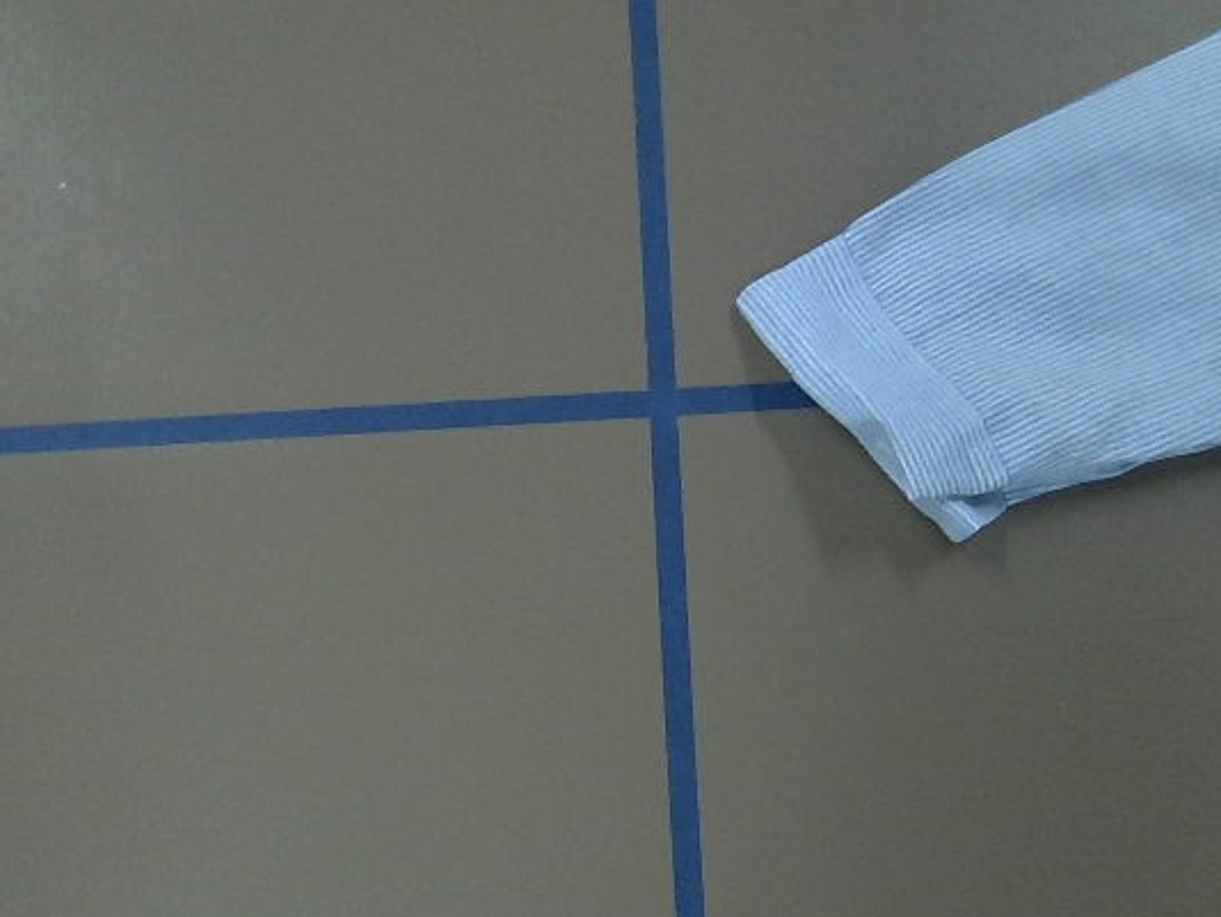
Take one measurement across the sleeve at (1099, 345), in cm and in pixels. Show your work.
Physical span ≈ 12.4 cm
Opposite edges: (998, 140), (1155, 457)
Span in pixels = √((1155 - 998)² + (457 - 140)²) = 354 px
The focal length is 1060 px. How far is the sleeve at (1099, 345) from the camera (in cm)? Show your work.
Distance = focal length · physical span / span in pixels = 1060 · 12.4 / 354 = 37.1 cm
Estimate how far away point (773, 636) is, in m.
0.369
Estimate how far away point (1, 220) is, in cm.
39.3
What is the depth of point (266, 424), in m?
0.383
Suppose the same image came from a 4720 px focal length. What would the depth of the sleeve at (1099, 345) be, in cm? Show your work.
Distance = focal length · physical span / span in pixels = 4720 · 12.4 / 354 = 165.3 cm
